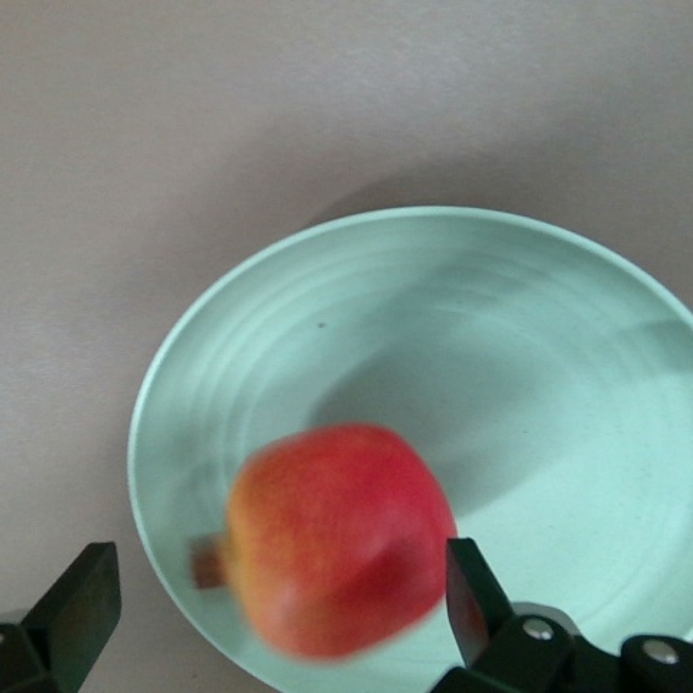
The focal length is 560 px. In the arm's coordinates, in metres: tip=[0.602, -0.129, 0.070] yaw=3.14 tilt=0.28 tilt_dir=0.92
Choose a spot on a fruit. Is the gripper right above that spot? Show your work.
Fruit: pixel (327, 555)
Spot straight below the gripper: (286, 540)
Offset right in the image: about 0.012 m
Offset up in the image: about -0.002 m
Image right, in the arm's axes = (cos(yaw), sin(yaw)) = (cos(3.14), sin(3.14)) = (-1.000, 0.002)
Image up, in the arm's axes = (-sin(yaw), cos(yaw)) = (-0.002, -1.000)
Move = offset right * image right + offset up * image up = 0.012 * (-1.000, 0.002) + (-0.002) * (-0.002, -1.000) = (-0.012, 0.002) m
Goal = tip + move = (0.602, -0.129) + (-0.012, 0.002) = (0.590, -0.127) m
Distance to move = sqrt((-0.012)^2 + 0.002^2) = 0.012 m
Lined up (within 0.02 m)? 0.012 < 0.02, so yes
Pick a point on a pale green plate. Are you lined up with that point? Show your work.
Pale green plate: pixel (573, 410)
Spot straight below the gripper: (286, 540)
Offset right in the image: about 0.098 m
Offset up in the image: about 0.016 m
Image right, in the arm's axes = (cos(yaw), sin(yaw)) = (cos(3.14), sin(3.14)) = (-1.000, 0.002)
Image up, in the arm's axes = (-sin(yaw), cos(yaw)) = (-0.002, -1.000)
Move = offset right * image right + offset up * image up = 0.098 * (-1.000, 0.002) + 0.016 * (-0.002, -1.000) = (-0.098, -0.016) m
Goal = tip + move = (0.602, -0.129) + (-0.098, -0.016) = (0.504, -0.145) m
Distance to move = sqrt((-0.098)^2 + (-0.016)^2) = 0.099 m
Lined up (within 0.02 m)? 0.099 >= 0.02, so no
